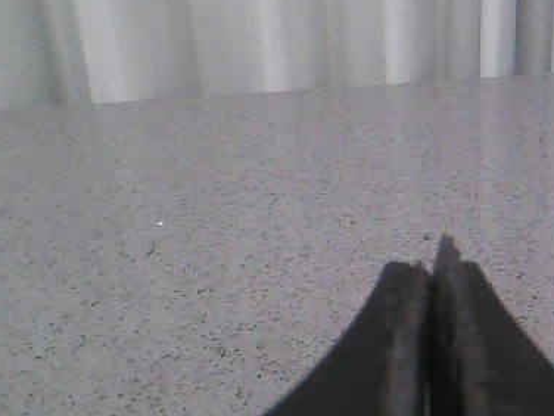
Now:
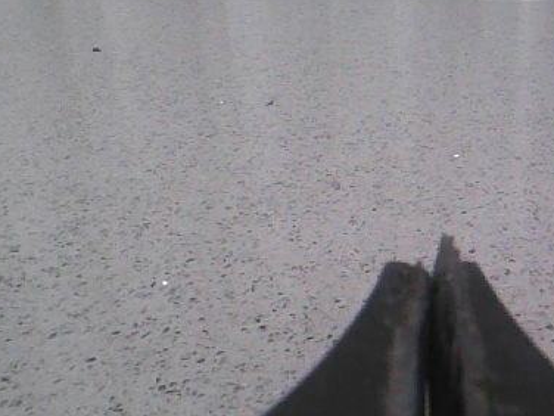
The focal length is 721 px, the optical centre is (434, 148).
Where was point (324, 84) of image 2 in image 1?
[205, 220]
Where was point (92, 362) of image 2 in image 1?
out of view
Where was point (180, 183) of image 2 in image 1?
[73, 370]
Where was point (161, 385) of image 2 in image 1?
out of view
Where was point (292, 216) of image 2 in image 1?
[184, 396]
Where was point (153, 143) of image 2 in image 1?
[42, 322]
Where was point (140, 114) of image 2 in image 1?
[24, 284]
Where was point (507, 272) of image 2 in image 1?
out of view
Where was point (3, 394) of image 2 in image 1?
out of view
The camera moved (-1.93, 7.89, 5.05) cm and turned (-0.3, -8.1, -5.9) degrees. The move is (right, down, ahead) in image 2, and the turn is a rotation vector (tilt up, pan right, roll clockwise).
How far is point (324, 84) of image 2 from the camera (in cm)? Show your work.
In image 1: (205, 220)
Lens distortion: small
Without the rotation = (205, 220) rotated by (0.3, 8.1, 5.9) degrees = (307, 196)
Parallax in y = 196 - 84 = 112 px
Pixels from centre = 196 - 148 = 48 px
Depth = (focal length * move down - pixels from centre * move ahead) / parallax = (721 * 7.89 - 48 * 5.05) / 112 = (5688.69 - 242.4) / 112 = 5446.29 / 112 = 48.6 cm
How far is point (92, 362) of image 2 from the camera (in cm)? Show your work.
In image 1: out of view, so can't triangulate
Depth by eye ≈ 23.4 cm
